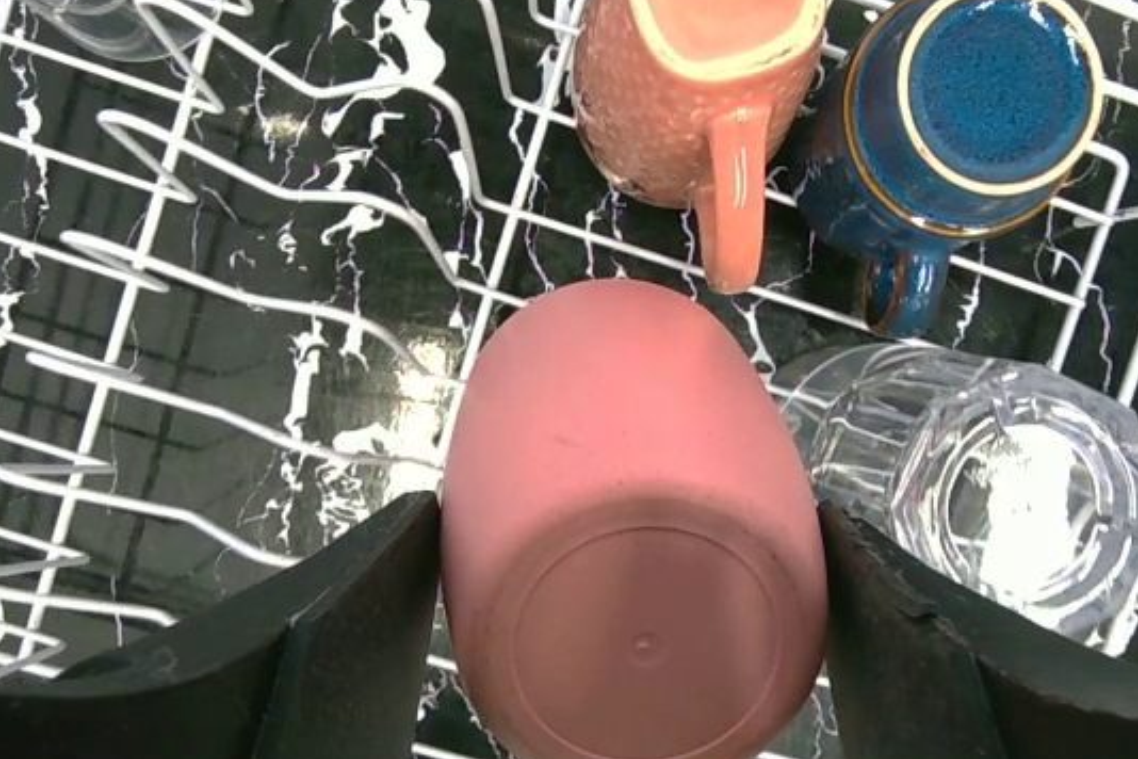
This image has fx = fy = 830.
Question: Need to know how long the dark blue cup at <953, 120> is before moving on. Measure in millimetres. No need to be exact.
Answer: 85mm

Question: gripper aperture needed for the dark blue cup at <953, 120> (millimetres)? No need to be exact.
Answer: 59mm

